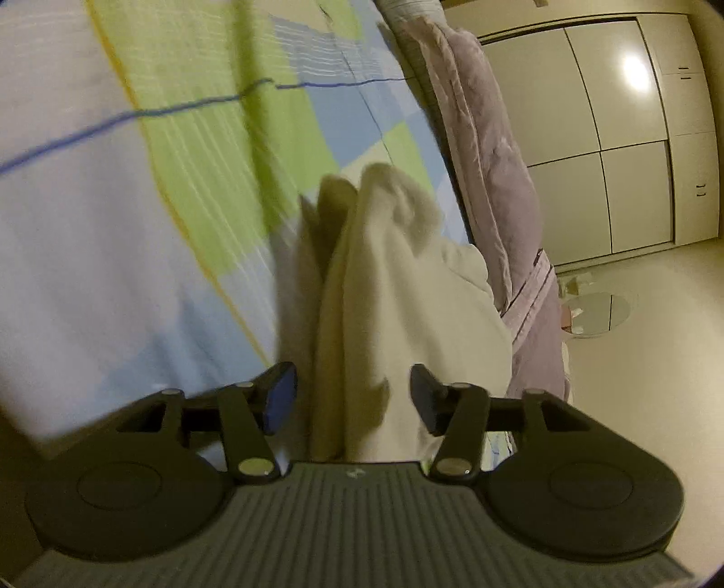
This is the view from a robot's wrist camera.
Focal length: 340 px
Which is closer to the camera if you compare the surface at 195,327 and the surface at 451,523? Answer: The surface at 451,523.
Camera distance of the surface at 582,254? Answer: Looks like 84 inches.
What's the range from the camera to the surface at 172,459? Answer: Its depth is about 2 inches.
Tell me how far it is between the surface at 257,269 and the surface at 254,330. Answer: It's about 1 inch.
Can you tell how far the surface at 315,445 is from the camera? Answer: Somewhere near 6 inches.
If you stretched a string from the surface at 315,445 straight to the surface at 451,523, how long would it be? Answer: Best guess: 4 inches.
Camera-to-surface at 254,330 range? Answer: About 5 inches from the camera.
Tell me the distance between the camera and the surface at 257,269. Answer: The camera is 6 inches from the surface at 257,269.
